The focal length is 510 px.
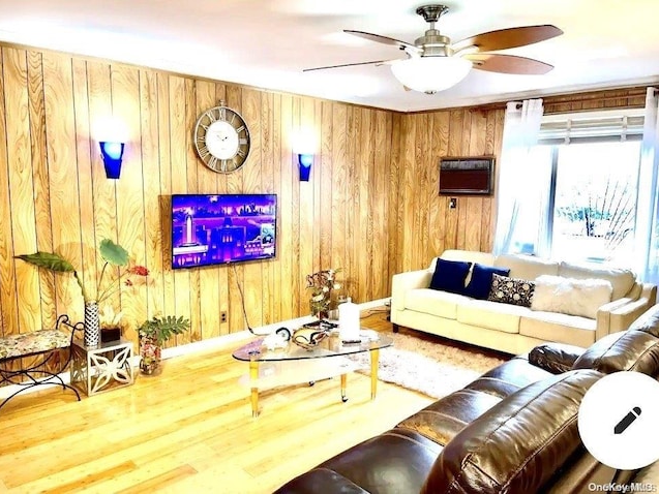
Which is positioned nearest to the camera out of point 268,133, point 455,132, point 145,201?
point 145,201

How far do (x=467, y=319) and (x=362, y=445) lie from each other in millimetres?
2741

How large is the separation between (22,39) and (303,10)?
6.43 ft

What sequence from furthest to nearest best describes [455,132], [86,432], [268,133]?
[455,132] > [268,133] > [86,432]

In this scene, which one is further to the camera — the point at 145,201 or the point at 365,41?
the point at 145,201

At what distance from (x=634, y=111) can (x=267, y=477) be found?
14.3ft

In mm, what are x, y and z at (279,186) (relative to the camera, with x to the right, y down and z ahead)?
(-494, -603, 5082)

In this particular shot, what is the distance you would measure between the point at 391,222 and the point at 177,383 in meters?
3.47

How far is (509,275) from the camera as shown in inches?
194

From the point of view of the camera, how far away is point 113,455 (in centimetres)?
284

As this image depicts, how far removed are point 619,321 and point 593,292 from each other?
0.51 metres

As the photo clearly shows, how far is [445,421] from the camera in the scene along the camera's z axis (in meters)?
2.23

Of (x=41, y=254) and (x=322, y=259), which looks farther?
(x=322, y=259)

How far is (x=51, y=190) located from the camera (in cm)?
365

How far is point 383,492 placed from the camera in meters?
1.72

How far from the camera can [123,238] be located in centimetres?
405

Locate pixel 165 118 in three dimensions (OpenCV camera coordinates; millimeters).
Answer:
(-1356, -1062, 4206)

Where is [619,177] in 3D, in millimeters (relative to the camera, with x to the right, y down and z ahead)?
(2756, -665, 4858)

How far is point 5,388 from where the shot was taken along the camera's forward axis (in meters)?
3.57

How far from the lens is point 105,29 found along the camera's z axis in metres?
3.30

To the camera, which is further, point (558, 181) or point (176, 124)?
point (558, 181)

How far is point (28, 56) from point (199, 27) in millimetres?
1264

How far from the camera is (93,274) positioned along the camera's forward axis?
12.8 ft
